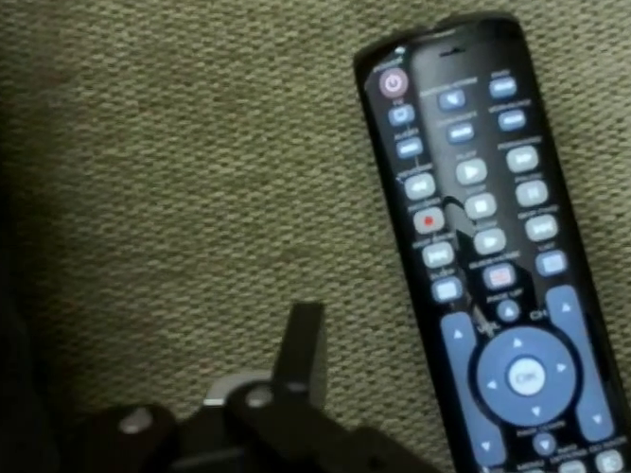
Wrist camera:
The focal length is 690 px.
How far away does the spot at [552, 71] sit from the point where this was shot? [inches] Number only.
7.5
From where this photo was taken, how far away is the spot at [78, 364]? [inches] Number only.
8.0
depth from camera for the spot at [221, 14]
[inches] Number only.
8.2
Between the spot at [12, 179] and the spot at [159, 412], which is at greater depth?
spot at [12, 179]
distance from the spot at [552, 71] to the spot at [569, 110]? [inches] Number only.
0.5
